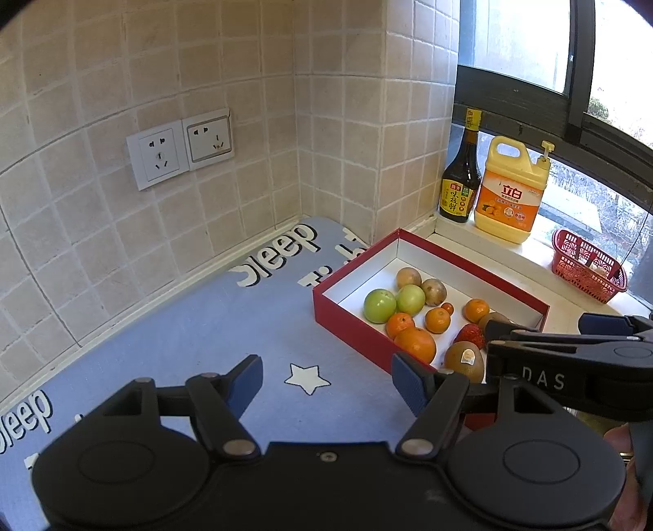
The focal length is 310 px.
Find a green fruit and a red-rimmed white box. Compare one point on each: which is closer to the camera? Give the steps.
Green fruit: pixel (379, 305), depth ≈ 44.8 cm
Red-rimmed white box: pixel (386, 259), depth ≈ 55.7 cm
Comparison: 44.8 < 55.7
Answer: green fruit
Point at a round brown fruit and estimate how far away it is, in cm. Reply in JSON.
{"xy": [463, 358], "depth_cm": 35.4}
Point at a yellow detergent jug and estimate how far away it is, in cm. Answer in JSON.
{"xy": [513, 185], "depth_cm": 52.8}
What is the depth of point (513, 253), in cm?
57.8
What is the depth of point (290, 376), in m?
0.413
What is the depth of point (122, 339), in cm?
44.3
